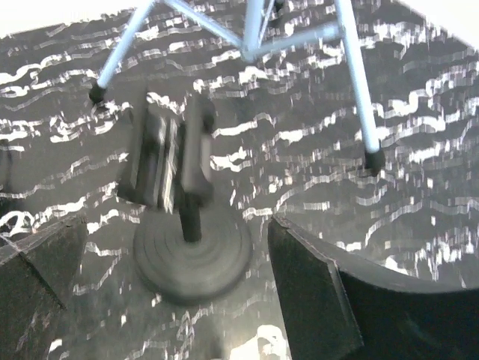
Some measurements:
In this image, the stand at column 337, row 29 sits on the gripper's right.
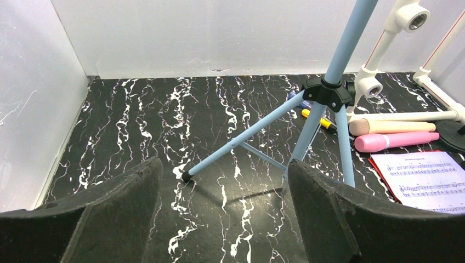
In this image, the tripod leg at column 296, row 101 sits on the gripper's right.
